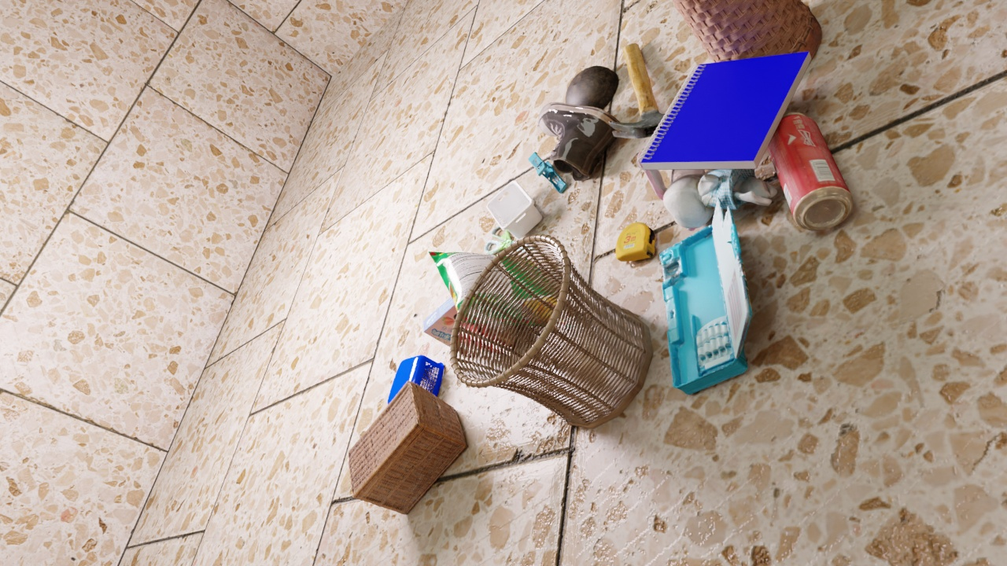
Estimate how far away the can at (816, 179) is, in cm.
89.6
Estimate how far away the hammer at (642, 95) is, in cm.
129.7
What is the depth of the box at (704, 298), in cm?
91.1
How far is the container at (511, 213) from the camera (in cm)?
141.9
